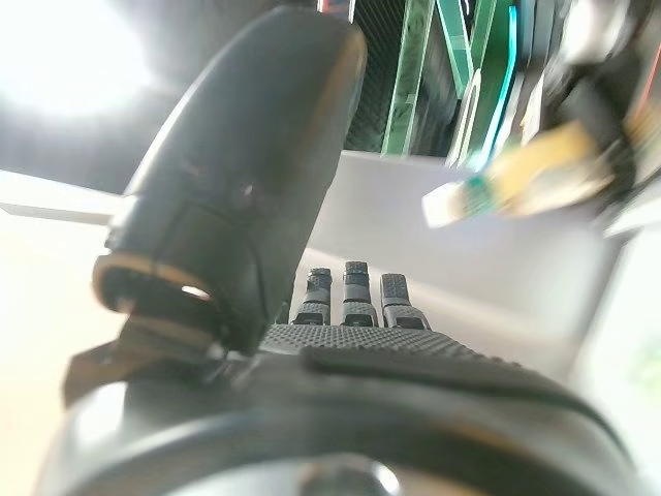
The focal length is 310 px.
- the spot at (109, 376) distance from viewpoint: 4.7 cm.
